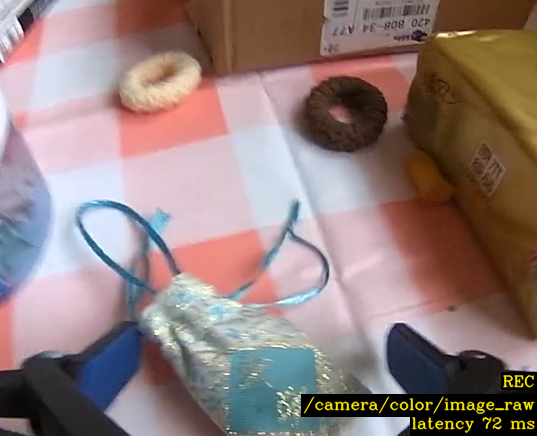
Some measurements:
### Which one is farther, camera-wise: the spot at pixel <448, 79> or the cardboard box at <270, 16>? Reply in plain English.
The more distant is the cardboard box at <270, 16>.

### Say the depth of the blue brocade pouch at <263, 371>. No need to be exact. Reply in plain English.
I'd estimate 0.12 m.

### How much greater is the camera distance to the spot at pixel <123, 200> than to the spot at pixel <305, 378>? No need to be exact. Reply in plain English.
By about 0.08 m.

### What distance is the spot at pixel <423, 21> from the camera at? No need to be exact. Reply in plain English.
Estimated at 0.24 m.

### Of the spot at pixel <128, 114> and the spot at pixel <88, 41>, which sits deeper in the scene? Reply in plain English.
The farther one is the spot at pixel <88, 41>.

